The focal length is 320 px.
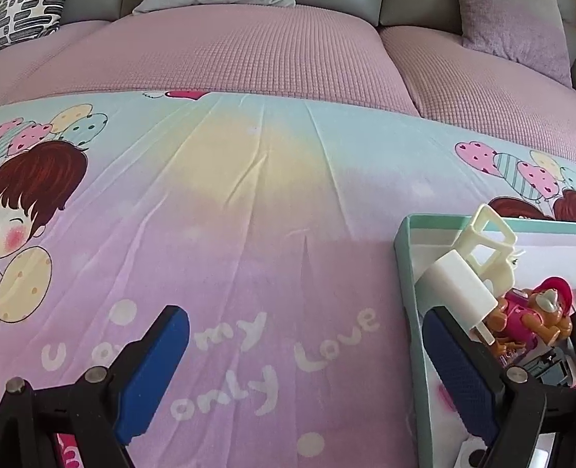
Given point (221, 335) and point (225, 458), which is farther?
point (221, 335)

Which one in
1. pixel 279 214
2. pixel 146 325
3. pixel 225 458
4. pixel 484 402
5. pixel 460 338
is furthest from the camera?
pixel 279 214

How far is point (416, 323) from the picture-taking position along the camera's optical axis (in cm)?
15.3

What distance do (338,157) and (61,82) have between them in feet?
1.57

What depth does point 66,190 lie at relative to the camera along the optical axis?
0.740 ft

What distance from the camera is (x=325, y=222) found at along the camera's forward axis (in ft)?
0.73

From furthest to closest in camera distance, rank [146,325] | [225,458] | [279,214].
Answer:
[279,214], [146,325], [225,458]

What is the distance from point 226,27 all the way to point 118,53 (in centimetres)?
19.9

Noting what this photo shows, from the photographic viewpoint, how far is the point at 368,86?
394 mm

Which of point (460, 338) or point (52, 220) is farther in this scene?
point (52, 220)

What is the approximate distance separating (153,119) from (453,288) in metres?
0.30

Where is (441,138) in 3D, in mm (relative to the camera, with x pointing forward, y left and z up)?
(302, -165, 103)

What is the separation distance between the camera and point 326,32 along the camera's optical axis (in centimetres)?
49.8

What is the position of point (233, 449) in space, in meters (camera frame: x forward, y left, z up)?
(0.135, 0.029, -0.112)

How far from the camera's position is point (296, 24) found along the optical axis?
0.51m

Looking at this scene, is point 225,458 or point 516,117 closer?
point 225,458

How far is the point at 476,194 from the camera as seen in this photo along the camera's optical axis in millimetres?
250

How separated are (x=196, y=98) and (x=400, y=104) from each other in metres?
0.27

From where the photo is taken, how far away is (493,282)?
0.17 m

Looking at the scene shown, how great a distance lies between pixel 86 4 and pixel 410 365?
1.20 m

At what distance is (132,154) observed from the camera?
0.26m

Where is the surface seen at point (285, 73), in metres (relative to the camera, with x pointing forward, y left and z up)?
(0.388, 0.005, 0.216)

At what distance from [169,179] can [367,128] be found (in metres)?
0.20
